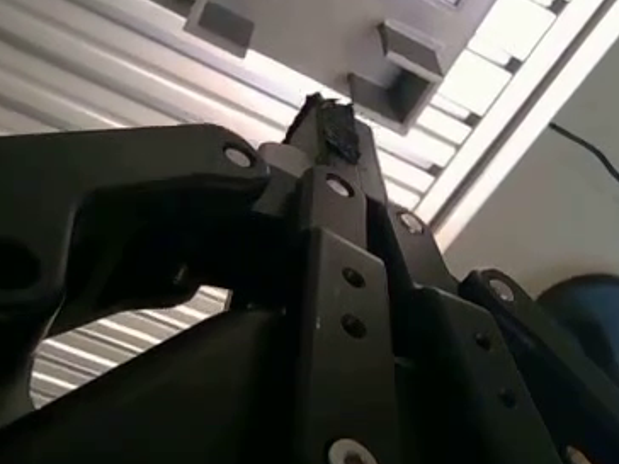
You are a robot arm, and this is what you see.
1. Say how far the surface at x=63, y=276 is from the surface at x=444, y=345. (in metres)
0.048 m
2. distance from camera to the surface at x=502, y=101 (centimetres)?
38.5 cm
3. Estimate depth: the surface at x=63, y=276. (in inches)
2.8 in
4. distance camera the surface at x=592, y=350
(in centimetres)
159.3 cm
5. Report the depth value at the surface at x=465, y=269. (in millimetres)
1509 mm
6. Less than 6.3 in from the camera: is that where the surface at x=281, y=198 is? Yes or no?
Yes
